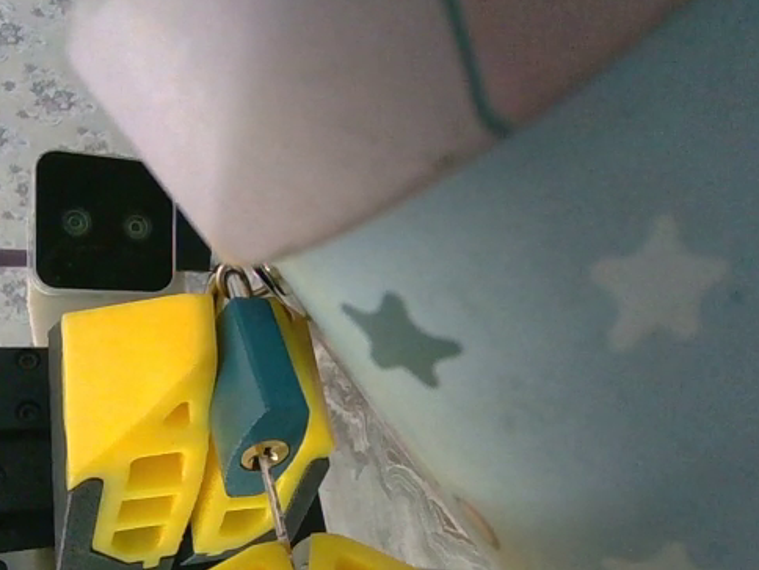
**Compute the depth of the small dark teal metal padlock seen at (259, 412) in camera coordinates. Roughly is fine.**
That's 9 cm.

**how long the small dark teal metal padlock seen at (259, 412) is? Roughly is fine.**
It's about 3 cm long.

